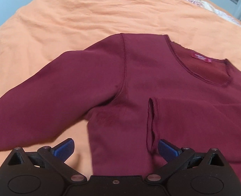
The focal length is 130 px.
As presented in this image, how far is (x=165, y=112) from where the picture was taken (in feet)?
0.699

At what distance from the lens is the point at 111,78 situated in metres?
0.228

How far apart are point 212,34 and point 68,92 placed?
1.678 feet

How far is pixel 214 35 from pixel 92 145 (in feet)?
1.747

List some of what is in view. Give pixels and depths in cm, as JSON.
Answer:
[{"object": "cuff", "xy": [152, 121], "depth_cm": 20.4}, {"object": "unfolded sleeve", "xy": [44, 102], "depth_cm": 19.9}]

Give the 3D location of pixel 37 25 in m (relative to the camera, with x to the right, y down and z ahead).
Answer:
(-0.307, -0.286, 0.363)

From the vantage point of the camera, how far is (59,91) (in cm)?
20.7

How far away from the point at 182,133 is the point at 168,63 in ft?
0.477

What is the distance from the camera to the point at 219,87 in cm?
23.5

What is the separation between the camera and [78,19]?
36.9 centimetres

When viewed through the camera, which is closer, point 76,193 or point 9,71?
point 76,193

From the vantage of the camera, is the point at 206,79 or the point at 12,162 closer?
the point at 12,162

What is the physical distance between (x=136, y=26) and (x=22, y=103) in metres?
0.355

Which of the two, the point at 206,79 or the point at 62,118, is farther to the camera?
the point at 206,79

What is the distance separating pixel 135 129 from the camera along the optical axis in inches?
7.79

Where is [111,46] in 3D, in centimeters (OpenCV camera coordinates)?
(-1.7, -10.2, 24.8)

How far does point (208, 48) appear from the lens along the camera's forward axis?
329mm

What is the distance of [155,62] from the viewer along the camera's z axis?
254mm
